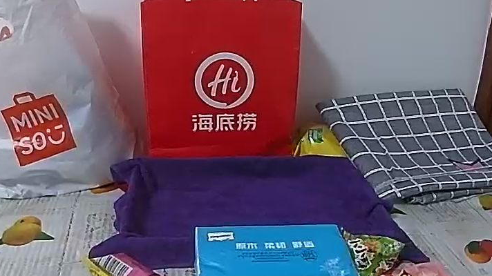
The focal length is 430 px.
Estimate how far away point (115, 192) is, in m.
0.610
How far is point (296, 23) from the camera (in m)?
0.552
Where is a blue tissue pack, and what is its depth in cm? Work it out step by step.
Position in the image: (252, 270)
Opposite edges: (197, 275), (356, 268)
Size in pixels = sqrt((356 - 197)^2 + (275 - 268)^2) = 159 px
Physical size: about 15.1 cm
Depth = focal length * physical size / size in pixels = 430 * 15.1 / 159 = 40.8 cm
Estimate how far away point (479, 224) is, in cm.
54.8
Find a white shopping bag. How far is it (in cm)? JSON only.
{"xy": [30, 95], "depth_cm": 51.2}
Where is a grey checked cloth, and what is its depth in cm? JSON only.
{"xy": [417, 145], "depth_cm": 66.9}
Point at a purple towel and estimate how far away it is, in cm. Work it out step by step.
Position in the image: (172, 198)
Opposite edges: (115, 213), (388, 210)
Size in pixels = sqrt((388 - 115)^2 + (213 - 210)^2) = 273 px
Physical size: about 34.5 cm
Depth = focal length * physical size / size in pixels = 430 * 34.5 / 273 = 54.3 cm
